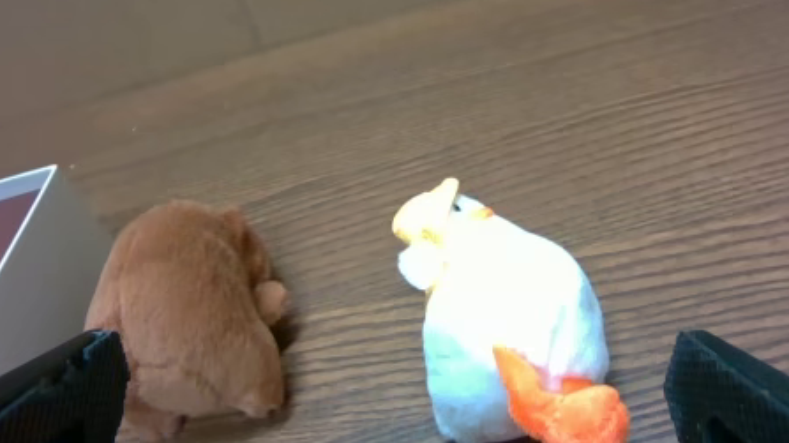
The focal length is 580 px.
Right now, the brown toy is 17.7cm from the gripper tips.
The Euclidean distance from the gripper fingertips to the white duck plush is 12.6cm.
